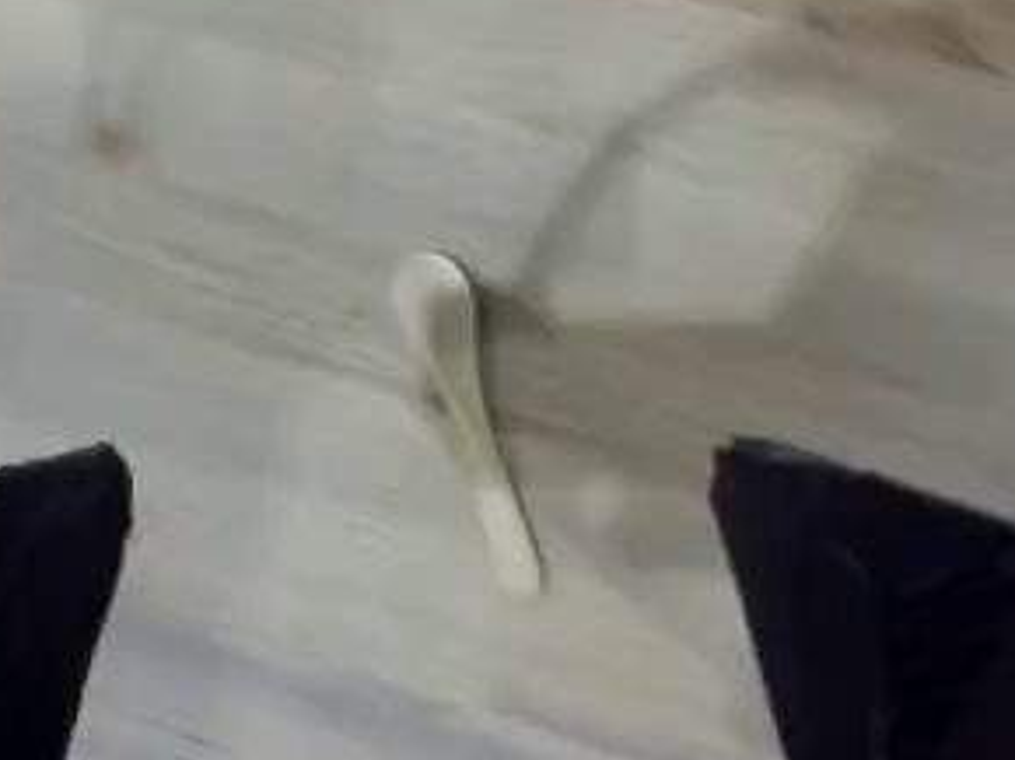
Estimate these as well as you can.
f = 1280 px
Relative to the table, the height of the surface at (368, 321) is 0.0 in.
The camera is 15.2 in above the table.
